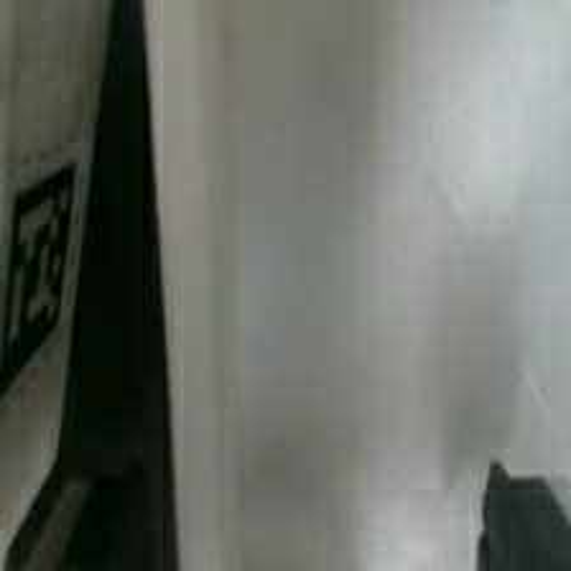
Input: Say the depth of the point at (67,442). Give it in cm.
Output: 8.4
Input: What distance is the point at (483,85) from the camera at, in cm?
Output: 8.5
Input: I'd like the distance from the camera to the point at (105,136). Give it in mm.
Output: 74
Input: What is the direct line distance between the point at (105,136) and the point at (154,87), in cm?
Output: 1.0
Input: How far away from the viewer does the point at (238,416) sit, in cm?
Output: 9.6
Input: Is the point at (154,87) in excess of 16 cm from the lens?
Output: no
